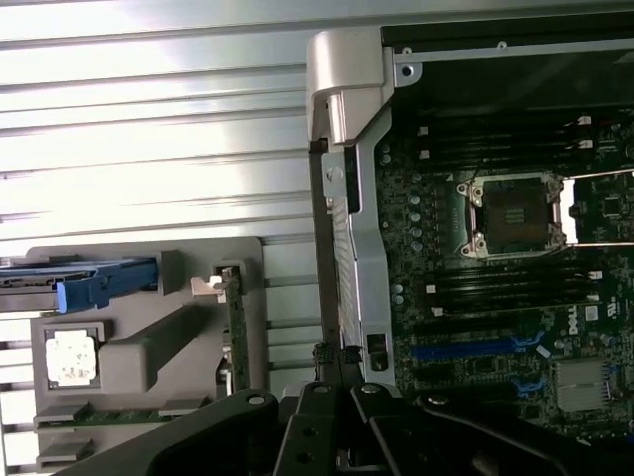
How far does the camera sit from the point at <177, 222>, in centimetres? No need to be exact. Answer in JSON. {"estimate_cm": 37}
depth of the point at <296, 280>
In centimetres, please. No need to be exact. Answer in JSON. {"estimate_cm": 37}
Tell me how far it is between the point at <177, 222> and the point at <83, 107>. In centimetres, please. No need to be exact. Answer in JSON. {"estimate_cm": 14}
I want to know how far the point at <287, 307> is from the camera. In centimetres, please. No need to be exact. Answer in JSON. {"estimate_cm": 37}
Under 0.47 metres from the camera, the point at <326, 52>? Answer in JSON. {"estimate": true}
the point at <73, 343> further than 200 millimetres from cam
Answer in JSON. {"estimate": true}
